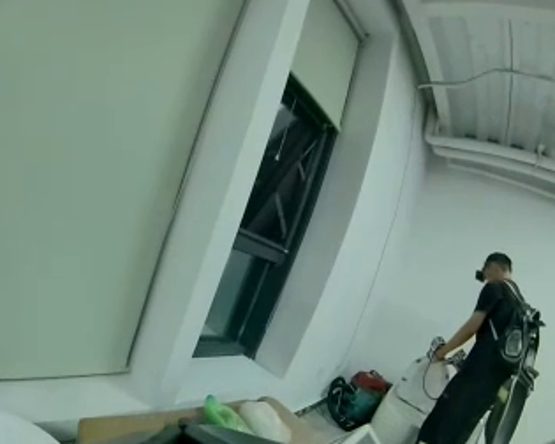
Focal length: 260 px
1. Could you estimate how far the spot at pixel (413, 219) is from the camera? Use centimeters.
262.1 centimeters
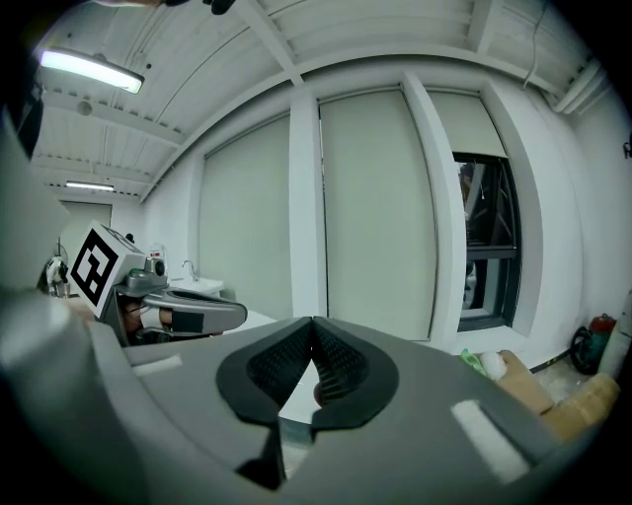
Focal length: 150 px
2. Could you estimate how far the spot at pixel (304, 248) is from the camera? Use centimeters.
101.8 centimeters
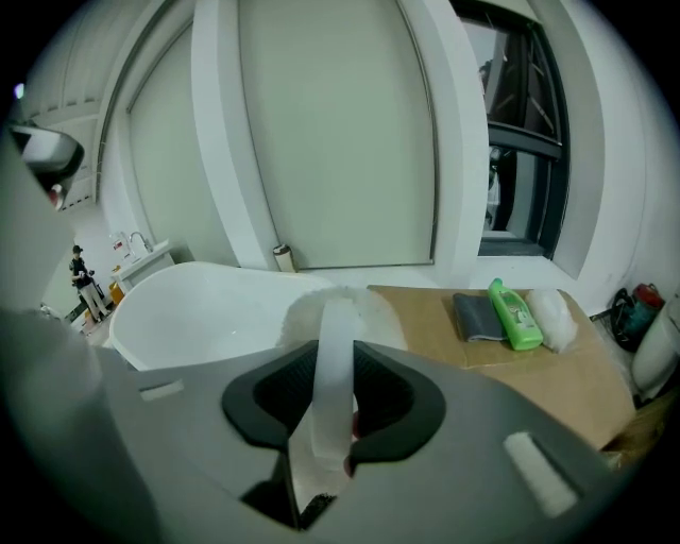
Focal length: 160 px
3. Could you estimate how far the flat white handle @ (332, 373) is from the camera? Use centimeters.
9.2 centimeters
